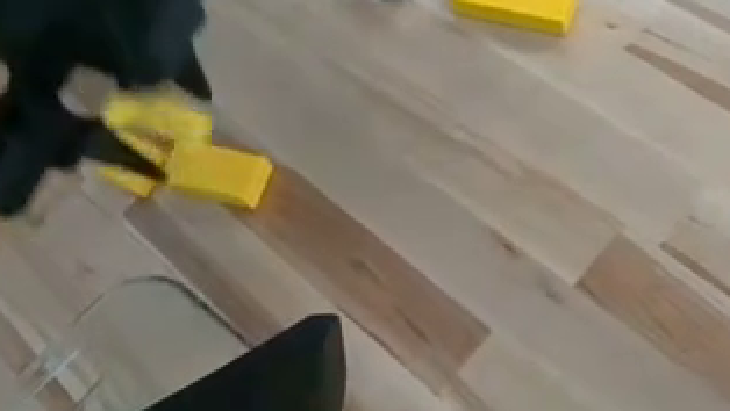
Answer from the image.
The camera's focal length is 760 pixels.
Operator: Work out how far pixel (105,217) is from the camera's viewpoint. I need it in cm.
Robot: 50.5 centimeters.
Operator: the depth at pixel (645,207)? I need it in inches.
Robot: 15.3 inches.
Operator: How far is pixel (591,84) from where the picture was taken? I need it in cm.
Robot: 43.0 centimeters.
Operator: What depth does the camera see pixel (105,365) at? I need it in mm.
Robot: 458 millimeters.
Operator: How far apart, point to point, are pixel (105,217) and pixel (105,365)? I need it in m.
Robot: 0.096 meters.
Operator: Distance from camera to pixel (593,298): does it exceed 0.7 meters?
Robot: No.
